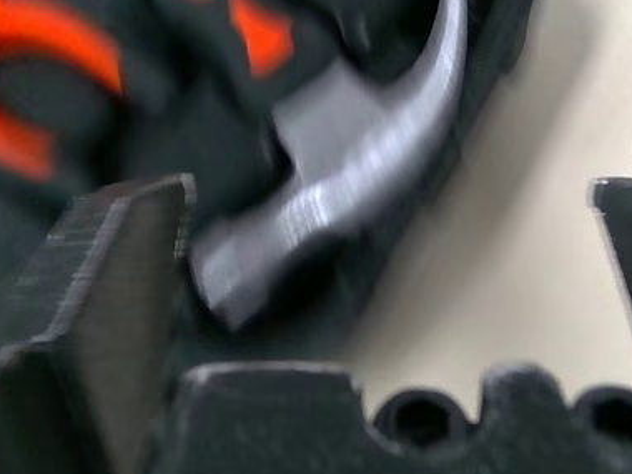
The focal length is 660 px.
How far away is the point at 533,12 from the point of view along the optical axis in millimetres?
174

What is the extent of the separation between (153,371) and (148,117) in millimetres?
120

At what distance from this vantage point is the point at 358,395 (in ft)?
0.18

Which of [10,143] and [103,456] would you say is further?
[10,143]

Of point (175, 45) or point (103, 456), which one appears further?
point (175, 45)

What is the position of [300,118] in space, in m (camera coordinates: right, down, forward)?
(-0.004, -0.031, 0.172)

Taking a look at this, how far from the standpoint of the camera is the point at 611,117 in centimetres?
17.9

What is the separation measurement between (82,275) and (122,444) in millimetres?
19

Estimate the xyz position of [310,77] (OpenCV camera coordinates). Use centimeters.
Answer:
(-0.1, -4.3, 17.6)

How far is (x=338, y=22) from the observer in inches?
7.26

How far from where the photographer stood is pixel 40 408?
0.07m

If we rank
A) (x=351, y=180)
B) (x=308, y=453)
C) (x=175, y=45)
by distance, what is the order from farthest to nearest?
(x=175, y=45), (x=351, y=180), (x=308, y=453)

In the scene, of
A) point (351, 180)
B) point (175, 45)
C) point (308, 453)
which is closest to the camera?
point (308, 453)

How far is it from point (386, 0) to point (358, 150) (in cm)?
5.0

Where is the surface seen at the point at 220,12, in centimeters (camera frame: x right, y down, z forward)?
(-2.8, -6.5, 18.8)

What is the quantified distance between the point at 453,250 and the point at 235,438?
0.13 metres

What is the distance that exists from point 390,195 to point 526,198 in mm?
43

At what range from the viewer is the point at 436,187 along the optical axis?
0.16m

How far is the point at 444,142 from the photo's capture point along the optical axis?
162 mm

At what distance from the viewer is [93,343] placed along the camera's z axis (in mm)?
66

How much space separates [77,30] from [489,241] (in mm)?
138

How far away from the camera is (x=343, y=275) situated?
160 mm

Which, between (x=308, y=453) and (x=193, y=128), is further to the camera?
(x=193, y=128)
